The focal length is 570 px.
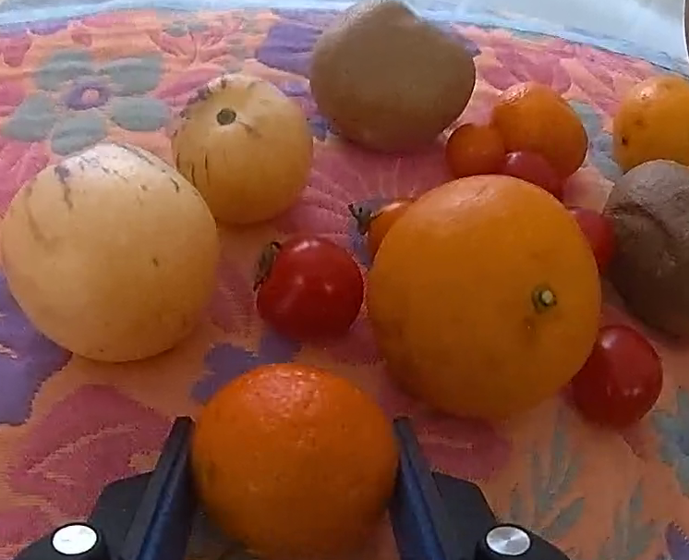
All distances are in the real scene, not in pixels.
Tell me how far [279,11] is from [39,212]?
0.706 ft

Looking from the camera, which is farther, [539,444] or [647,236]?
[647,236]

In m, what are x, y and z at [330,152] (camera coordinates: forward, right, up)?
(0.210, -0.005, 0.047)

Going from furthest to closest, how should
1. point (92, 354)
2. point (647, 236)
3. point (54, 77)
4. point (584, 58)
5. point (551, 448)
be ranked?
point (584, 58)
point (54, 77)
point (647, 236)
point (551, 448)
point (92, 354)

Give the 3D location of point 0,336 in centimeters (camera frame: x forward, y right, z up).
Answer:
(13.2, -9.1, -1.5)

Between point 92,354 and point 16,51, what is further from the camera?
point 16,51

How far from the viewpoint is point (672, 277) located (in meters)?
0.16

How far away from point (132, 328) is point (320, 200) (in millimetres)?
90

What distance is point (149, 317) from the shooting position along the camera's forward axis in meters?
0.12

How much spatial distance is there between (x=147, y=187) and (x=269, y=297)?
42mm

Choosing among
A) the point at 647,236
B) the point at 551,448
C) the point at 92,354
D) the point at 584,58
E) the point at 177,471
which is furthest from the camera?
the point at 584,58

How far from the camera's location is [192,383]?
0.14m

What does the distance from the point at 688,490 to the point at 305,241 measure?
0.14 metres

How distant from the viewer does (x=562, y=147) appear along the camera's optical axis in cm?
20.6

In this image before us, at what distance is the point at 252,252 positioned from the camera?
0.17 metres

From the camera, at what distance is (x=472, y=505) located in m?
0.09

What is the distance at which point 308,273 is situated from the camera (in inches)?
5.56

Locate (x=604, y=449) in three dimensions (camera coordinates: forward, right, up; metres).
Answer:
(0.145, 0.075, -0.047)

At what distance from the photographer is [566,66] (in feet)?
0.99

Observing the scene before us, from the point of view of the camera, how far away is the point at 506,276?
4.47 inches

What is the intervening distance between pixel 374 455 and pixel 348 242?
92mm

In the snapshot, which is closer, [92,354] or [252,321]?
[92,354]

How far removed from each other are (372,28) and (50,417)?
0.16 meters
